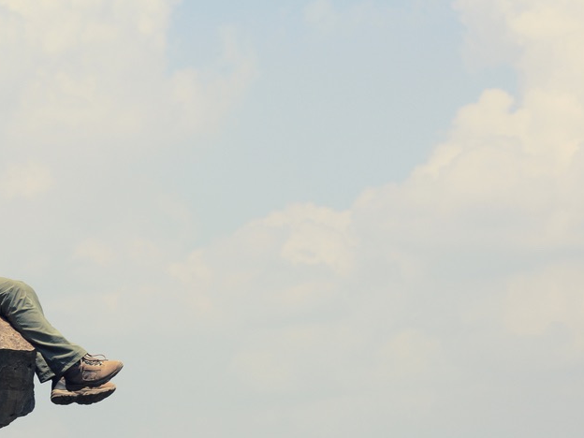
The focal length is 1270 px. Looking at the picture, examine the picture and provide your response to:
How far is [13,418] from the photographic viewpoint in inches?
466

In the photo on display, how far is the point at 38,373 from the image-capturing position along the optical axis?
11640 millimetres

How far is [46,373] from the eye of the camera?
38.1ft

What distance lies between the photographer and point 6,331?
1132 centimetres

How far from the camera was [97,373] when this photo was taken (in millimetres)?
11473

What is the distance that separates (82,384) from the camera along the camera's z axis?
11.5m

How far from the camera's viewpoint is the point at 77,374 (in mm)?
11518

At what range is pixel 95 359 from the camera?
38.0 ft

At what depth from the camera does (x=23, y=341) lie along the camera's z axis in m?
11.4
